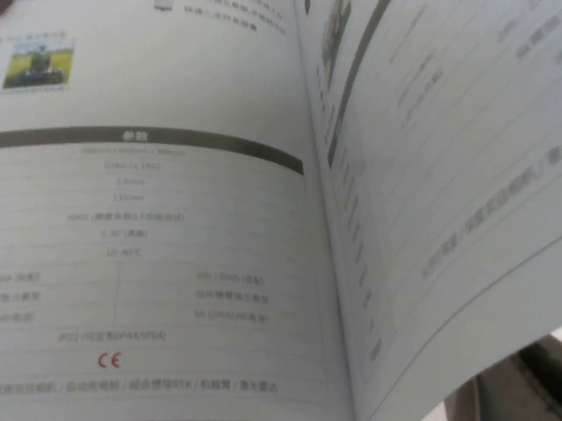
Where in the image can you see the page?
(457, 220)

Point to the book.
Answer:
(158,220)

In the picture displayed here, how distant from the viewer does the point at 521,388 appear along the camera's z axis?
0.081 m
